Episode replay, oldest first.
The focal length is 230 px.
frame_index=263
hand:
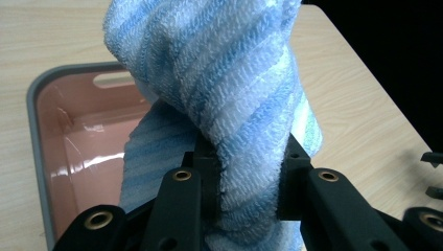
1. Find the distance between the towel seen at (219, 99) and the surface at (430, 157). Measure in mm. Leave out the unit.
569
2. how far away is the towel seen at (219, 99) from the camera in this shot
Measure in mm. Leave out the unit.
77
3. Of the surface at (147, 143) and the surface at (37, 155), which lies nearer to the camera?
surface at (147, 143)
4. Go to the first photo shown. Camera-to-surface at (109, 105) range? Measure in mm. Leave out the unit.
290
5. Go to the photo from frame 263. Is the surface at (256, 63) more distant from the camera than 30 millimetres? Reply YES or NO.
YES.
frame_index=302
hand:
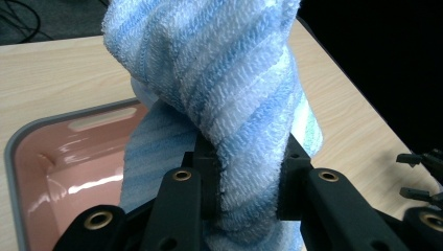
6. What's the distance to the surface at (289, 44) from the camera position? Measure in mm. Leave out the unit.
615
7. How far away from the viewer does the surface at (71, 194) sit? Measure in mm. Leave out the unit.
297
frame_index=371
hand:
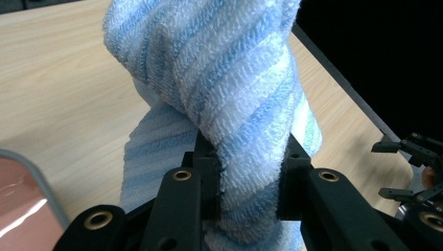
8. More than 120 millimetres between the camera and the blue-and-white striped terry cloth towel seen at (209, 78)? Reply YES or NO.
NO.
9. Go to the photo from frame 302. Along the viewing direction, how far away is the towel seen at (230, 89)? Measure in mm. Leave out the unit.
76
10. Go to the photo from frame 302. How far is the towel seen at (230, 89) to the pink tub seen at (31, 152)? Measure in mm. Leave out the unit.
293
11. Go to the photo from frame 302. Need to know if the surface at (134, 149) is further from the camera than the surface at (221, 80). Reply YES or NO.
YES.
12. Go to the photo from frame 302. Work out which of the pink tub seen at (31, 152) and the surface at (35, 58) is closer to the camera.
pink tub seen at (31, 152)
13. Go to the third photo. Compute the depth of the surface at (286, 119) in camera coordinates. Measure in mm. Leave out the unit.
78
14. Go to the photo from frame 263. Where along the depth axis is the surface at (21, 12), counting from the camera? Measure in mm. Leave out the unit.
334
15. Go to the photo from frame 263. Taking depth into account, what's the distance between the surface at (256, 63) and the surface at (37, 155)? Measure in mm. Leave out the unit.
201
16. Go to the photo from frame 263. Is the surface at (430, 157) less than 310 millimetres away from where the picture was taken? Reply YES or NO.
NO.
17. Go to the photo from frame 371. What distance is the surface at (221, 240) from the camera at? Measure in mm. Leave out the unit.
84
